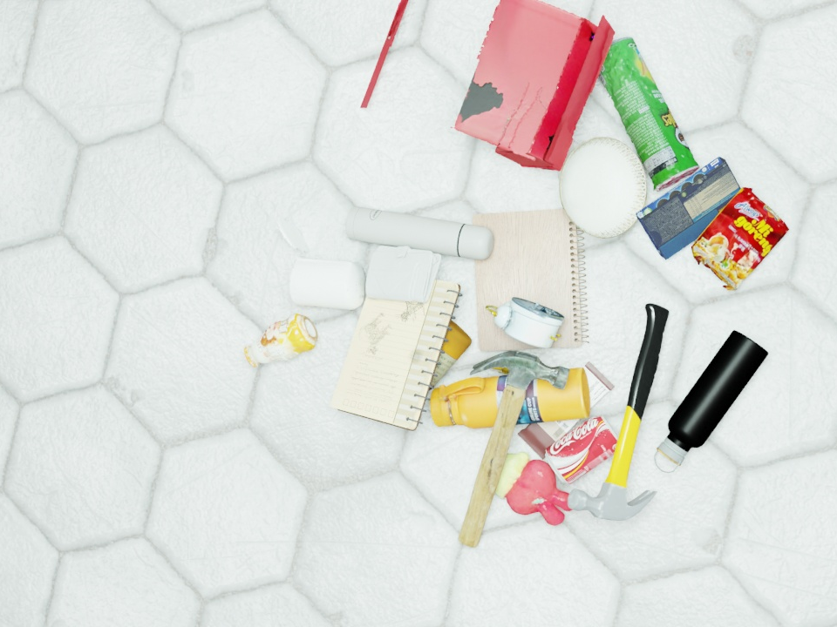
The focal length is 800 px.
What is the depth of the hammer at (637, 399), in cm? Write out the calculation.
Edges: (665, 308), (581, 510)
Actual size parallel to the image plane ~ 31.8 cm
Apparent size = sqrt((665 - 581)**2 + (510 - 308)**2) = 219 px
Distance from the camera = focal length * actual size / apparent size = 800 * 31.8 / 219 = 116.2 cm
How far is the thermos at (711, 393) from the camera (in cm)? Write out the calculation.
Edges: (753, 340), (660, 469)
Actual size parallel to the image plane ~ 23.4 cm
Apparent size = sqrt((753 - 660)**2 + (469 - 340)**2) = 159 px
Distance from the camera = focal length * actual size / apparent size = 800 * 23.4 / 159 = 117.7 cm
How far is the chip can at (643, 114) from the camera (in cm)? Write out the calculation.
Edges: (610, 45), (679, 180)
Actual size parallel to the image plane ~ 22.4 cm
Apparent size = sqrt((679 - 610)**2 + (180 - 45)**2) = 152 px
Distance from the camera = focal length * actual size / apparent size = 800 * 22.4 / 152 = 117.9 cm
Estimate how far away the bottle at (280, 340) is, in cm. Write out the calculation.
Edges: (245, 358), (314, 326)
Actual size parallel to the image plane ~ 11.9 cm
Apparent size = sqrt((314 - 245)**2 + (358 - 326)**2) = 76 px
Distance from the camera = focal length * actual size / apparent size = 800 * 11.9 / 76 = 125.3 cm
